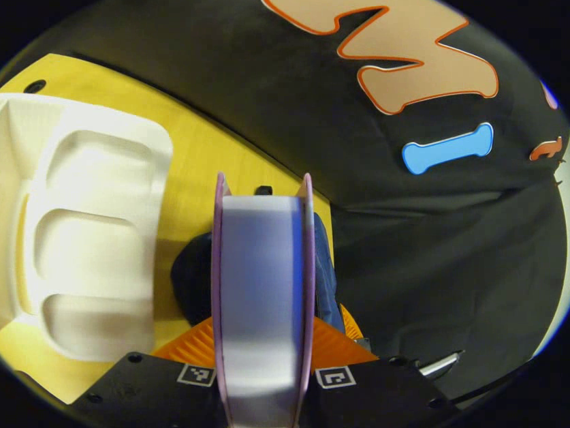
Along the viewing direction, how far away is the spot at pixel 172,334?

That's 26.6 cm.

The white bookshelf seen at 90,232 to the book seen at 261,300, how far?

Around 14.2 cm, point to point.

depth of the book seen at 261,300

Approximately 7.2 cm.

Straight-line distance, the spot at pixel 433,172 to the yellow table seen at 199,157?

62.0 cm or so.

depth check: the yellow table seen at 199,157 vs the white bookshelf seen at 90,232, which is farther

The yellow table sits farther back.

